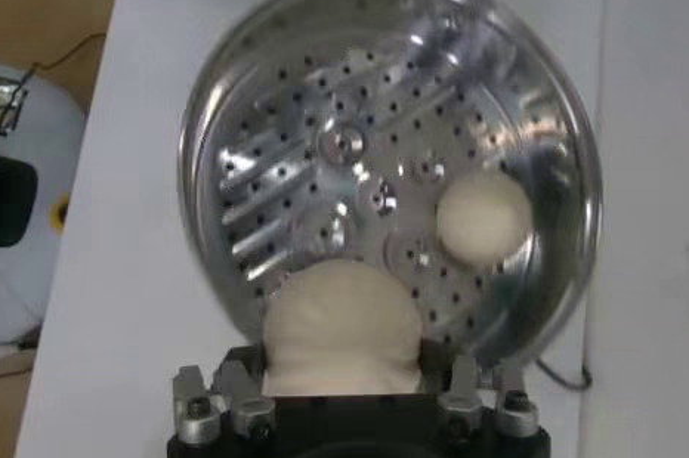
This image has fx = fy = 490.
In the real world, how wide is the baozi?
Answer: About 7.3cm.
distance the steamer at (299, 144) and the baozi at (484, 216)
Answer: About 15.5cm.
